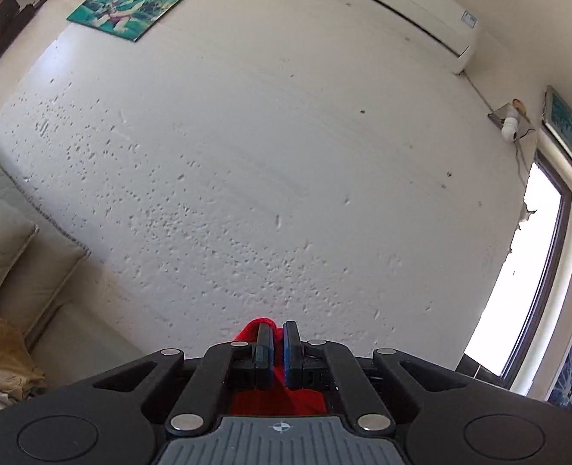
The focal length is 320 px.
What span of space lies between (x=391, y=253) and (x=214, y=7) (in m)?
1.192

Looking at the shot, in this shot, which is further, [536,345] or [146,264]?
[536,345]

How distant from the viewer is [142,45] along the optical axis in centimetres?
100.2

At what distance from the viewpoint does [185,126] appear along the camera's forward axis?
973 mm

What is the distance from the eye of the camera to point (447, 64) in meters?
1.155

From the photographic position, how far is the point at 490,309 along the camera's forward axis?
111.3 cm

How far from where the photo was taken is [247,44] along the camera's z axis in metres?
1.051

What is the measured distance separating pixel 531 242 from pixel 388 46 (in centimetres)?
110.8

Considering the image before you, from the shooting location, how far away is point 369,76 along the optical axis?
3.598 feet

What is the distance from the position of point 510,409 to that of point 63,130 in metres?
1.289

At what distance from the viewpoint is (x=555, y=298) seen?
1.152 meters

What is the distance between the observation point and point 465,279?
1029 millimetres

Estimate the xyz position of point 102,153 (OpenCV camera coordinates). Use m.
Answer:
(-0.610, -0.273, 0.923)

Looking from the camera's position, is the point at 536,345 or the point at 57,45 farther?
the point at 536,345

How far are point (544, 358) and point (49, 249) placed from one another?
199.6 cm

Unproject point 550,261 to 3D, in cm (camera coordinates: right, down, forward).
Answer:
(133.3, 12.2, 119.4)

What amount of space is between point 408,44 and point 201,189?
1.079 metres

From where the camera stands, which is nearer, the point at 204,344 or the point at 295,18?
the point at 204,344

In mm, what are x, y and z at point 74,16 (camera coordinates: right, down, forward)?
(-976, -1034, 982)

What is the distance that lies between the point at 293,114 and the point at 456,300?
2.833ft

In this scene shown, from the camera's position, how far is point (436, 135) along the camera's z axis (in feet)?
3.609
